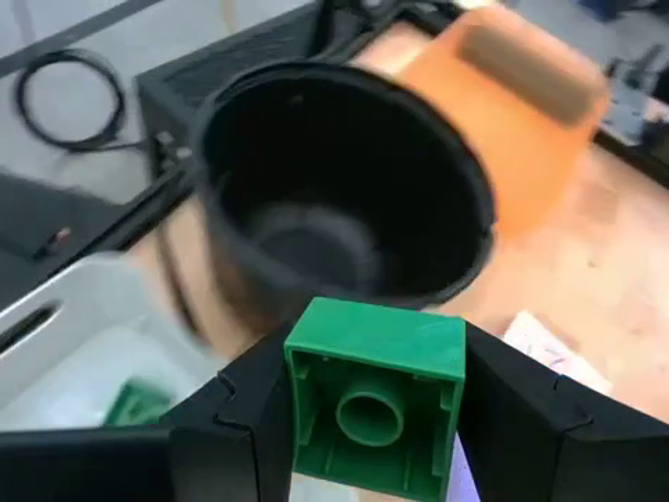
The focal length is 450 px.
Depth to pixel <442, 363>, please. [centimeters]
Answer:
~8.1cm
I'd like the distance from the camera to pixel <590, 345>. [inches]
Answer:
~15.9in
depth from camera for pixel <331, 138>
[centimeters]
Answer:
~33.7cm
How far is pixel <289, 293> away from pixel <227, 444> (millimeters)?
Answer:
~155mm
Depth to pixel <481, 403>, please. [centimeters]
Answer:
~8.1cm
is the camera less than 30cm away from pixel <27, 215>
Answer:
nope
